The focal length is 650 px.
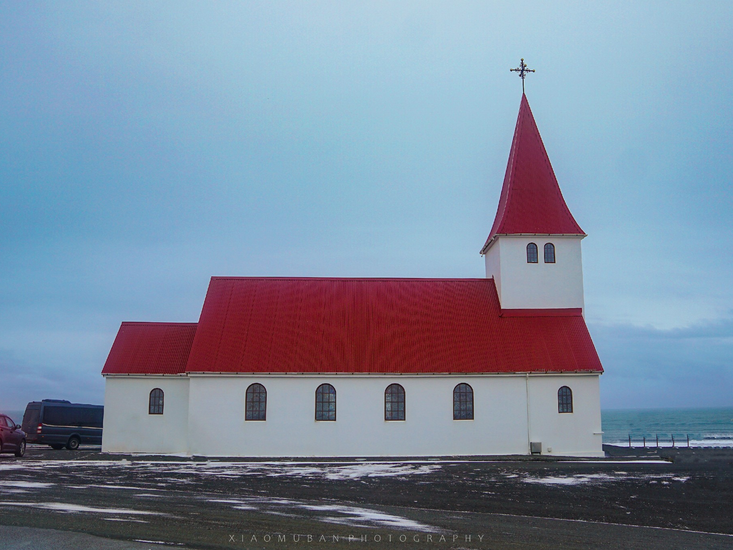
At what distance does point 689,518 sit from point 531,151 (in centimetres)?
2238

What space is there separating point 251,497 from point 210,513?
2.58m

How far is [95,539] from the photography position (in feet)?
29.4

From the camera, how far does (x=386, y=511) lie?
492 inches

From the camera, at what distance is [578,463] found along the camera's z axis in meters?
23.0

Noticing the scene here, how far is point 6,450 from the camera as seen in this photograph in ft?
77.5

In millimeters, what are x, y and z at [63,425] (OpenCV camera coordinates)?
(-14946, 7415, 31675)

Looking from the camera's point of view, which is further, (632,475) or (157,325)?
(157,325)

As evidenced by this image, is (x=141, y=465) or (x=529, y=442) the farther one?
(x=529, y=442)

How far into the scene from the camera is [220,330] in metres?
28.5

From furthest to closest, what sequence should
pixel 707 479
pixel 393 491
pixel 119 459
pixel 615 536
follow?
pixel 119 459
pixel 707 479
pixel 393 491
pixel 615 536

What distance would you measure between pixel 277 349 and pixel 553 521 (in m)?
17.4

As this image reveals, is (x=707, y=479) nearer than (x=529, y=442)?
Yes

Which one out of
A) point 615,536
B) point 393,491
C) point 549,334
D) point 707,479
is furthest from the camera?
point 549,334

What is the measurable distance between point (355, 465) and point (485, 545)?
1314cm

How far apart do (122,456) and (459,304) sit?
16.0 m

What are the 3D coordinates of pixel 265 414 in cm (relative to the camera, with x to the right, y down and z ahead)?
(-414, 569, 2639)

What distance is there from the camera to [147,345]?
2964 centimetres

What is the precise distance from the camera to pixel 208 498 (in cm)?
1384

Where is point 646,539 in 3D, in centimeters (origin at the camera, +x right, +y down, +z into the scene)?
(444, 420, 1033)

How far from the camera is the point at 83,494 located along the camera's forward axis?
45.5 feet

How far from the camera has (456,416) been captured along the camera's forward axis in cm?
2670

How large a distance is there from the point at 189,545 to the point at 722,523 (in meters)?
9.74
